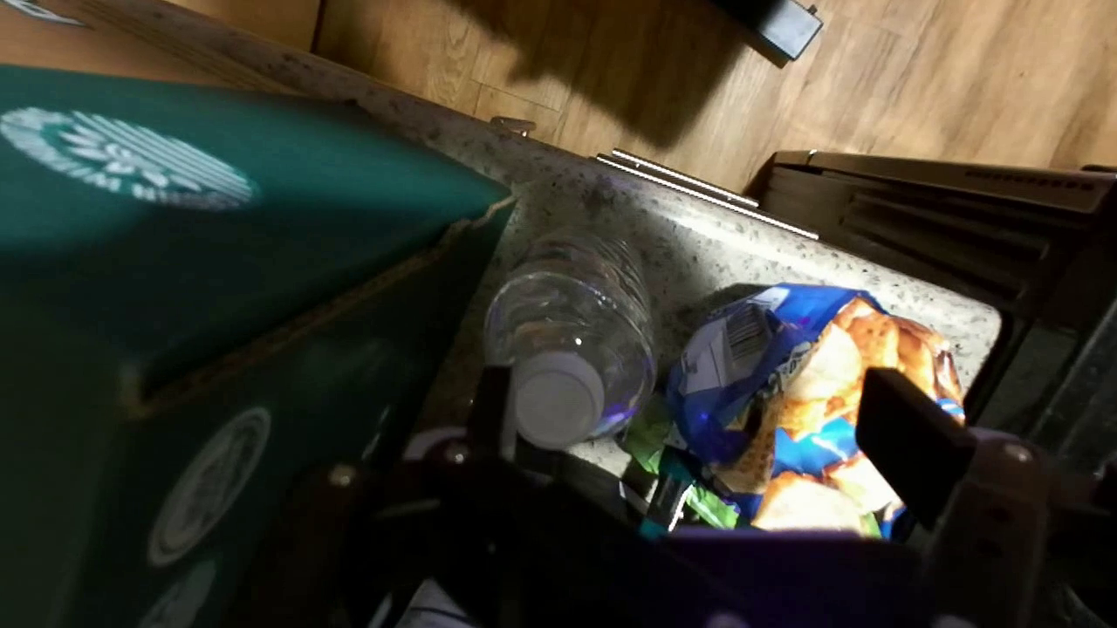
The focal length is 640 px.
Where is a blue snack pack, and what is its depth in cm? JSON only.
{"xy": [781, 351], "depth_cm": 25.9}
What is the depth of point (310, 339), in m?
0.143
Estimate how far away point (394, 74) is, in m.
1.175
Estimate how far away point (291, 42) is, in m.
1.043
